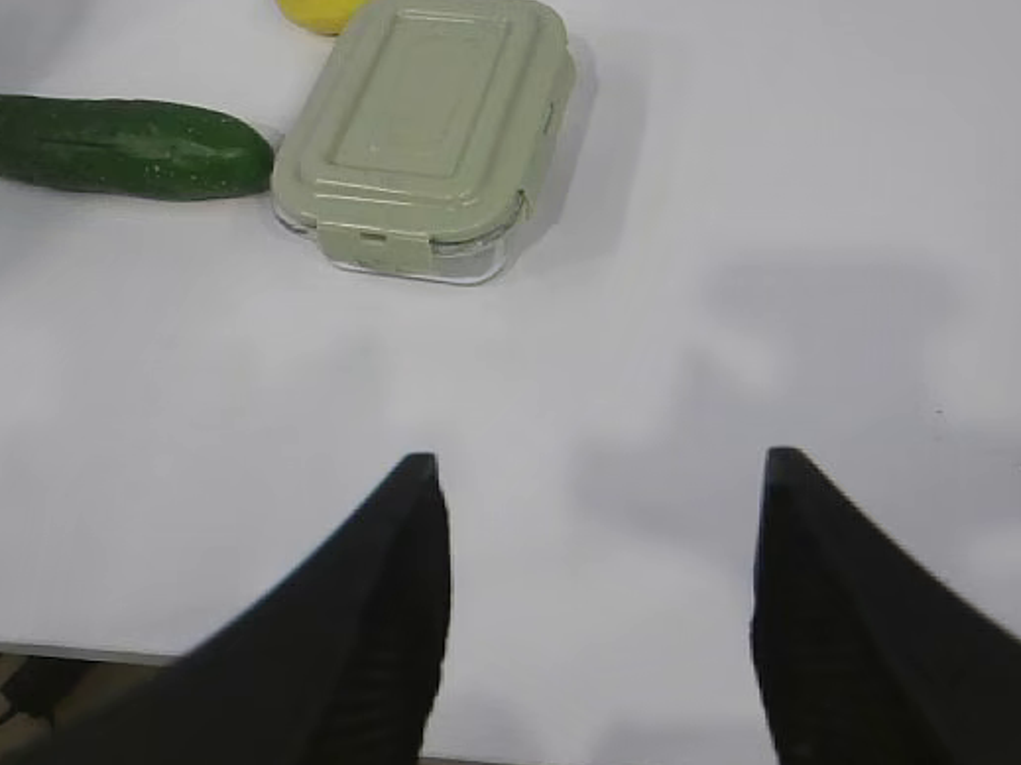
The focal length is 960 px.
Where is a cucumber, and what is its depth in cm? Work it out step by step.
Position in the image: (170, 152)
Edges: (119, 193), (123, 101)
Span in the image = sqrt((123 - 119)**2 + (193 - 101)**2) = 92 px
Real span ~ 4.2 cm
Depth = focal length * real span / span in the image = 960 * 4.2 / 92 = 43.8 cm
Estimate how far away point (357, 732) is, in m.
0.081
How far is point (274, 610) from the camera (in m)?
0.082
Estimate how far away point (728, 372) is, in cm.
39.8
